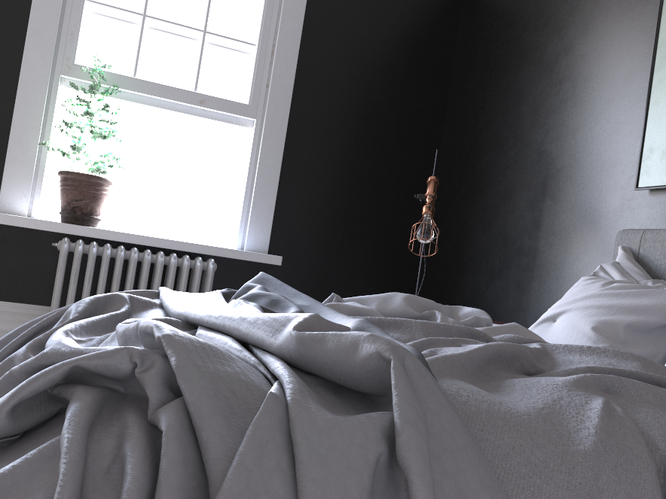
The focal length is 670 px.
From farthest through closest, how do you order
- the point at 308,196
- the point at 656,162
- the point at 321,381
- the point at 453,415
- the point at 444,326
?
1. the point at 308,196
2. the point at 656,162
3. the point at 444,326
4. the point at 321,381
5. the point at 453,415

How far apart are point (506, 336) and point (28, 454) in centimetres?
163

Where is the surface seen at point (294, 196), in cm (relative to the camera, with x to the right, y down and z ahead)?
(-30, -41, 526)

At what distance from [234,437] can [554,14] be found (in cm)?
429

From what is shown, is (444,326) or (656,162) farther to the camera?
(656,162)

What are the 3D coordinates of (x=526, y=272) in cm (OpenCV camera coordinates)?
(126, 15, 432)

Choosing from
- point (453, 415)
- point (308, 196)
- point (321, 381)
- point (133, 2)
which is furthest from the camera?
point (308, 196)

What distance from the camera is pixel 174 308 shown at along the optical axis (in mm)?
1744

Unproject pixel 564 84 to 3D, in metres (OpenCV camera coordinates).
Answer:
(1.48, -1.05, 4.24)

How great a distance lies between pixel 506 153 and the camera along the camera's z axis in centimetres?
474

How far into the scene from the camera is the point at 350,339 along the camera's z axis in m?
1.06

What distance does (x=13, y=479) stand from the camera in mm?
882

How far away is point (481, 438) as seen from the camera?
1147 mm

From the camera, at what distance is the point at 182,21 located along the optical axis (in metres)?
4.86

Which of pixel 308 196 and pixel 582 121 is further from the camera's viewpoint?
pixel 308 196

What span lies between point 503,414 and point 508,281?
3365mm

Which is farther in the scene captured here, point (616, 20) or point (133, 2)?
point (133, 2)

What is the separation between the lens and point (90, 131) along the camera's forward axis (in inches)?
176

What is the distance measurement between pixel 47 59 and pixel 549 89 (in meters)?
3.34

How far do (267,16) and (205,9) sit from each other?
1.50 ft

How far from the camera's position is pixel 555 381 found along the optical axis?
1.49 m

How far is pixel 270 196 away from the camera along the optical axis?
16.6 ft

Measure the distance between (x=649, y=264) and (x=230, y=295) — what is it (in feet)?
6.68
